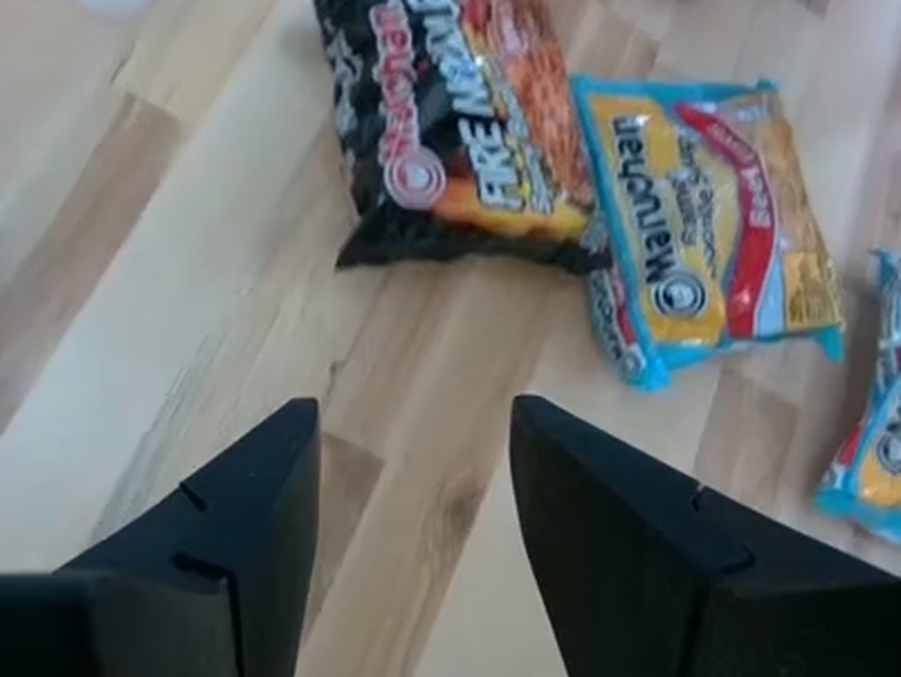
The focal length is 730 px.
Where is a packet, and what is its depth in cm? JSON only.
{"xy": [722, 282], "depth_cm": 30.7}
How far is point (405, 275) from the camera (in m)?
0.314
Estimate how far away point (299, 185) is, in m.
0.311
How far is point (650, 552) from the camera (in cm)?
6.6
